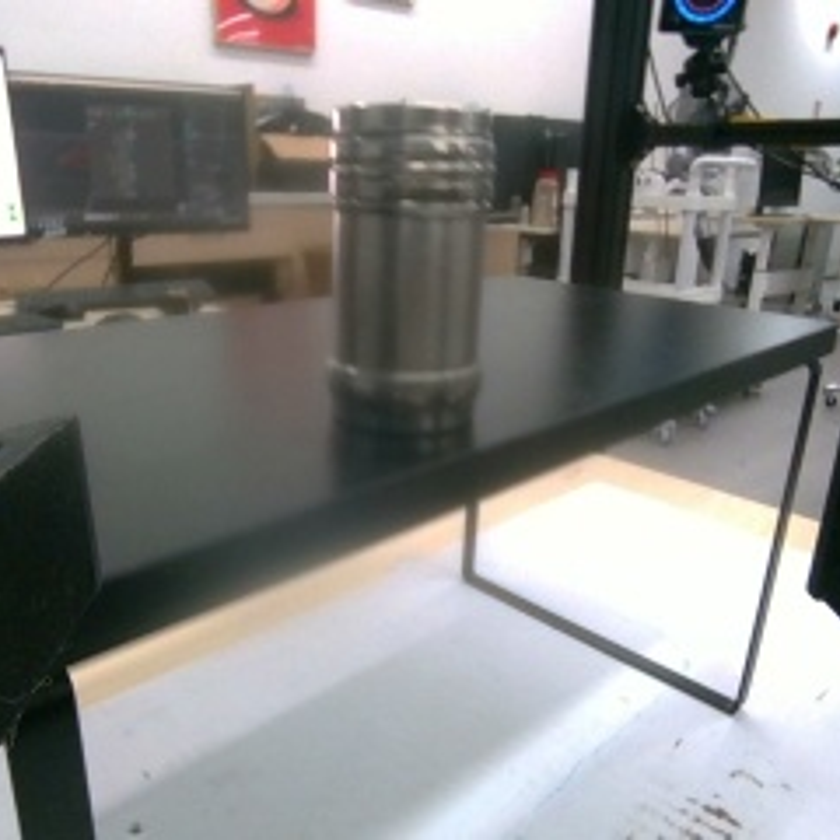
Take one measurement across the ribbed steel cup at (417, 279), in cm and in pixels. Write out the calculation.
Physical size ~ 3.6 cm
Edges: (338, 278), (482, 280)
Apparent size = sqrt((482 - 338)**2 + (280 - 278)**2) = 144 px
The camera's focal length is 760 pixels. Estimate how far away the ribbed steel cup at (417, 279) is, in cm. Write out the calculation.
Distance from the camera = focal length * physical size / apparent size = 760 * 3.6 / 144 = 19.0 cm
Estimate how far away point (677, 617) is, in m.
0.511
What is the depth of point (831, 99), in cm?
505.3
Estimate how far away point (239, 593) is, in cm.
14.7
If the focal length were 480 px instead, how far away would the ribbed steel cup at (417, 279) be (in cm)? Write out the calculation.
Distance from the camera = focal length * physical size / apparent size = 480 * 3.6 / 144 = 12.0 cm
